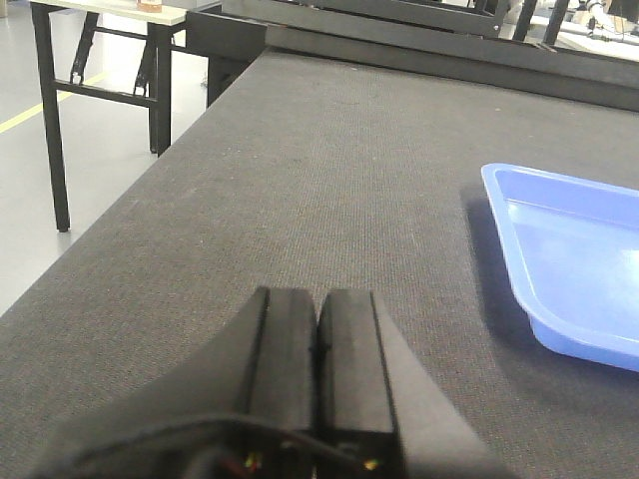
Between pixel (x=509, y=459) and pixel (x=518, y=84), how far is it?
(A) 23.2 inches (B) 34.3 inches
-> (B) 34.3 inches
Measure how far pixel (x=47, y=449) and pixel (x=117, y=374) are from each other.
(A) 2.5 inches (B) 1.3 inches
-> (A) 2.5 inches
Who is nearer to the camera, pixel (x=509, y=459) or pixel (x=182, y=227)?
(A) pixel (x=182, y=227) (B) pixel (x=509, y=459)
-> (B) pixel (x=509, y=459)
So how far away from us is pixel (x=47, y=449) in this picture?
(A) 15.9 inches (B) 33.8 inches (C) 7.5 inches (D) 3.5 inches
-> (C) 7.5 inches
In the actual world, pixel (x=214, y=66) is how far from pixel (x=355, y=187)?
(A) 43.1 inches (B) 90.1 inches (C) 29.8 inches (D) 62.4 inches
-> (A) 43.1 inches
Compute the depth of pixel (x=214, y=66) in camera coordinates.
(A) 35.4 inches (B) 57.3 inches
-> (B) 57.3 inches
